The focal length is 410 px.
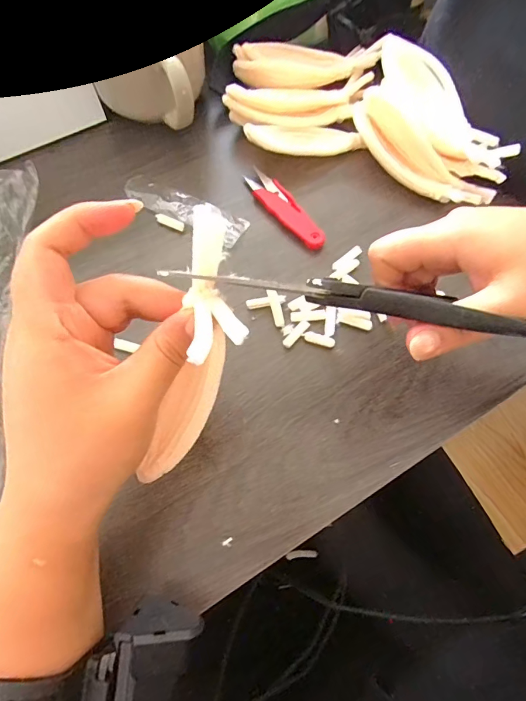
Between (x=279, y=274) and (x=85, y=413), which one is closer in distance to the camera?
(x=85, y=413)

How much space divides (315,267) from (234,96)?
18.5 cm

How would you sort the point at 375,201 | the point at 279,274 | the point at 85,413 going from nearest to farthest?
1. the point at 85,413
2. the point at 279,274
3. the point at 375,201

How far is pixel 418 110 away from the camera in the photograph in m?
0.363

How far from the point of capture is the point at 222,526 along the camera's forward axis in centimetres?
26.6

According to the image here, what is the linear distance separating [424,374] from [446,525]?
267 mm

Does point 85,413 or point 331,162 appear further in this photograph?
point 331,162

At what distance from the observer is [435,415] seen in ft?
0.979

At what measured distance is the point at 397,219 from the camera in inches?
14.41

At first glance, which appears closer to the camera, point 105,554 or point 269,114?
point 105,554

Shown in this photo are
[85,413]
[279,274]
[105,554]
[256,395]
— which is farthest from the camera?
[279,274]

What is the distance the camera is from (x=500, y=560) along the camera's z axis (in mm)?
455

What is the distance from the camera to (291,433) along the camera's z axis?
291mm

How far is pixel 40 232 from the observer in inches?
6.65

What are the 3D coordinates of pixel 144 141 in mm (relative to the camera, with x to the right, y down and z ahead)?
(-119, -210, 410)

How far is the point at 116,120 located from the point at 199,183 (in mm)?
123

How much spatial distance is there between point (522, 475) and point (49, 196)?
116.0cm

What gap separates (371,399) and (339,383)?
26 mm

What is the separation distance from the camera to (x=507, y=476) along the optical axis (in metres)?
1.024

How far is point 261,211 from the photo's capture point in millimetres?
371

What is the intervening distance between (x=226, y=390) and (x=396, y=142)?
0.891 ft

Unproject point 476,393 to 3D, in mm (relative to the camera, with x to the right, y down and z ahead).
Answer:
(159, 32, 306)

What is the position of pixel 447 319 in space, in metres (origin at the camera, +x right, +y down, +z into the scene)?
(0.089, -0.015, 0.197)
